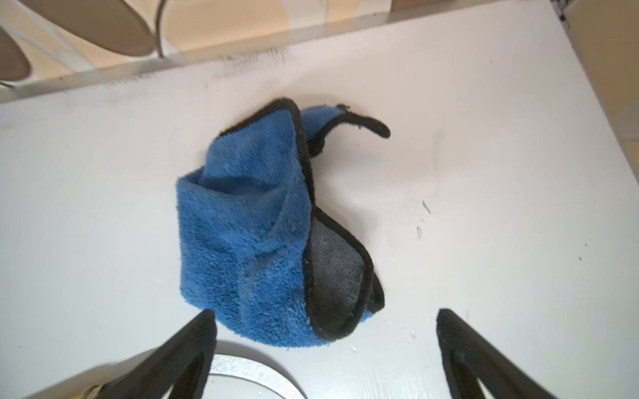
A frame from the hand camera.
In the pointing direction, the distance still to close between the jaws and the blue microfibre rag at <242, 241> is 66 mm.
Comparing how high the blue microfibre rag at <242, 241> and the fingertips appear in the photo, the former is higher.
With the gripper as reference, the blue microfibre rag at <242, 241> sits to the left.
